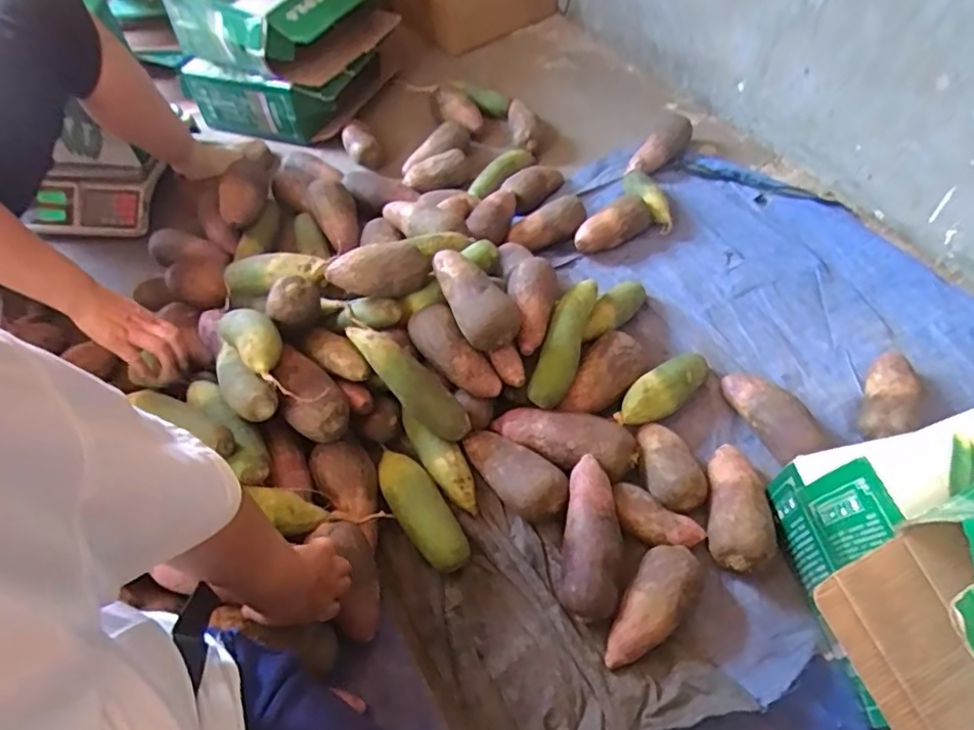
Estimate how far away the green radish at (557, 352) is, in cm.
87.9
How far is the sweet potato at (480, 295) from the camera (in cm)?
81.5
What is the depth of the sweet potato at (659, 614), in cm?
69.6
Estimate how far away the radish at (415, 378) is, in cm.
81.5
